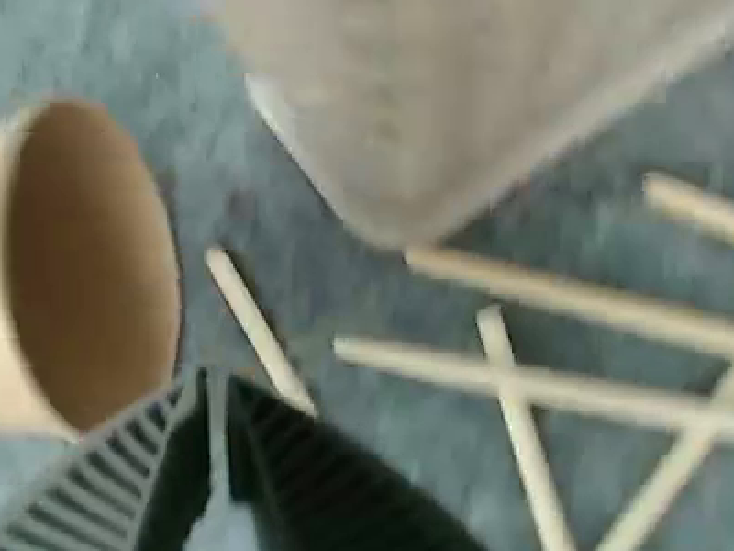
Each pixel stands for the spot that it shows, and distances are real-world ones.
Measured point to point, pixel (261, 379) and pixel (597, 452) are 3.0 in apart.
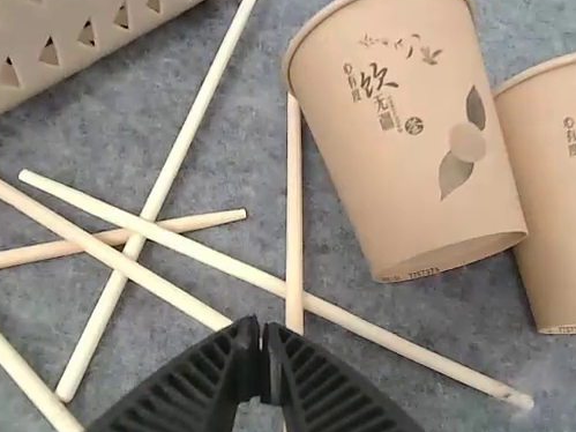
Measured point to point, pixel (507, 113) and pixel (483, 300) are 2.8 in apart.
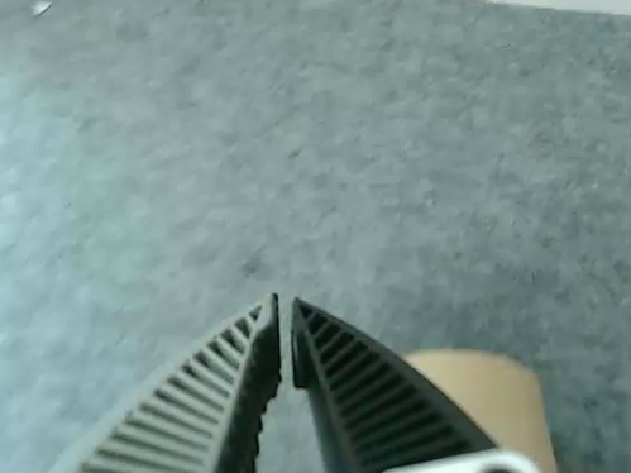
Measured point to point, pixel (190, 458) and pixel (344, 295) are 6.6 in apart.
